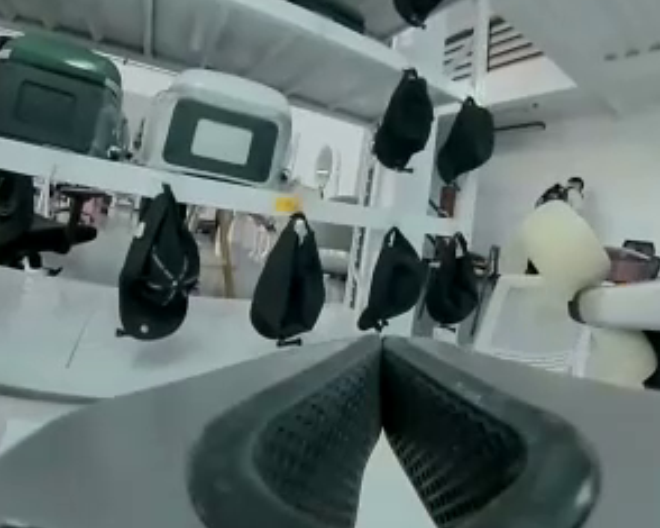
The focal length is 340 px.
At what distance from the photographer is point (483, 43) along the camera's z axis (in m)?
0.889

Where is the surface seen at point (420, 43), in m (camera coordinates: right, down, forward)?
(0.370, -0.905, 1.170)

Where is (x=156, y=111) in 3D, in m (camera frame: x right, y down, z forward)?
(-0.377, -0.302, 0.633)

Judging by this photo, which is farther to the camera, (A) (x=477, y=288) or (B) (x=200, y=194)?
(A) (x=477, y=288)

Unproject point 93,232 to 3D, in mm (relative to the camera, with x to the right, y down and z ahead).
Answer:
(-1139, -100, 1496)

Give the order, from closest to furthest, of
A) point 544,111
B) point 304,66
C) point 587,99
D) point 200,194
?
point 200,194
point 304,66
point 587,99
point 544,111

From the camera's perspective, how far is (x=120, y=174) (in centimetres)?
54.4

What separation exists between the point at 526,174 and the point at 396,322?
3641 mm

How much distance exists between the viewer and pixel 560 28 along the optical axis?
1.942m

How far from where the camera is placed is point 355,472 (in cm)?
10.2

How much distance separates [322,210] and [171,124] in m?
0.370

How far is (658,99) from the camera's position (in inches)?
100.23

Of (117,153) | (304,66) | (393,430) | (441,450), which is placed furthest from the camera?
(304,66)

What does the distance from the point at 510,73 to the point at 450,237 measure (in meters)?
3.577

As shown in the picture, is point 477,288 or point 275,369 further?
point 477,288

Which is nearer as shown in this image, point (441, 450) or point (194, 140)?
point (441, 450)

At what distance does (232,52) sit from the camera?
2.860 feet

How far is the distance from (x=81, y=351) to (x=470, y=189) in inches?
42.15

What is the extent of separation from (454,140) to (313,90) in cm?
57.9

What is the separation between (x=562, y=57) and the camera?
213.0cm

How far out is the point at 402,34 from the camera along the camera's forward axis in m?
1.279

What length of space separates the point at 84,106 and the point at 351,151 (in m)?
3.185

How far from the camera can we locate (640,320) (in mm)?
158
